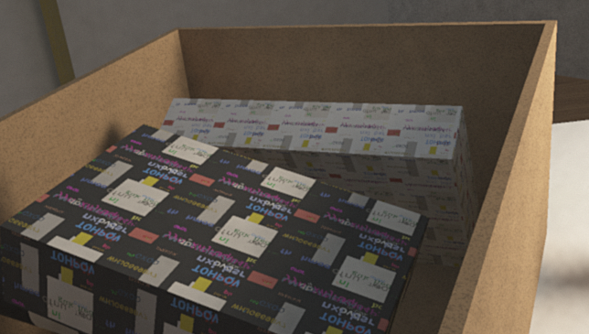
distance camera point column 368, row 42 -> 720 millimeters
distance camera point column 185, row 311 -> 390 millimeters
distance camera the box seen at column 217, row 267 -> 413 millimeters
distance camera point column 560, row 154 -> 911 millimeters
